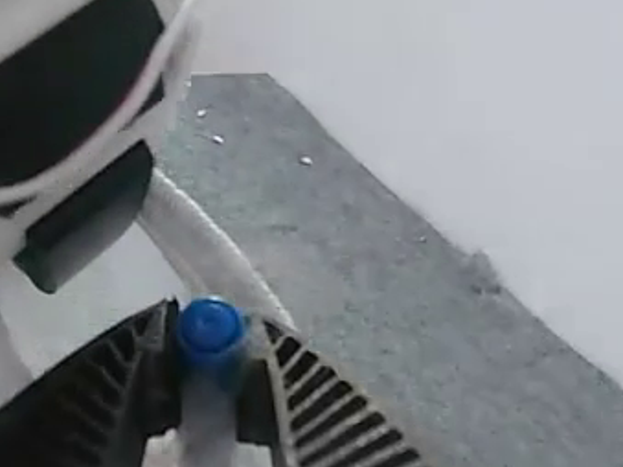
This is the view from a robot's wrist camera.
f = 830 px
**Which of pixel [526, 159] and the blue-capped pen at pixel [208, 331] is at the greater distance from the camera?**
Pixel [526, 159] lies farther out.

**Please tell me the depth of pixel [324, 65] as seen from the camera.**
Somewhere near 63.0 cm.

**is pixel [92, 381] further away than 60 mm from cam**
yes

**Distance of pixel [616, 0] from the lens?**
Roughly 46.1 cm from the viewpoint.

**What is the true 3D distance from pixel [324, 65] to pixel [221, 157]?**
Estimated: 14.9 cm.

